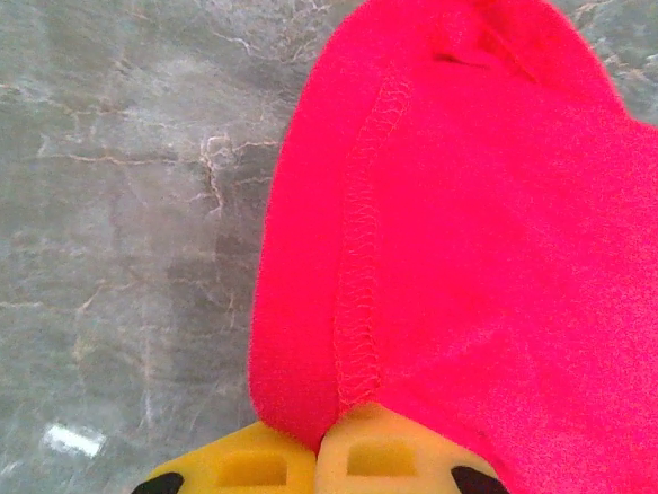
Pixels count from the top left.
Which is nearer to us in this shot, point (563, 350) or point (50, 138)? point (50, 138)
How far is point (16, 72) from point (135, 377)? Use centimeters. Just the number. 8.8
Tell me the distance between the camera and point (464, 332). Use centimeters. Just the number. 13.3
Could you tell me how far apart point (464, 332) and point (139, 177) really are? Use centimeters. Just the number. 10.4
Distance of point (168, 322) from the lens? Use centimeters. Just the number. 12.6
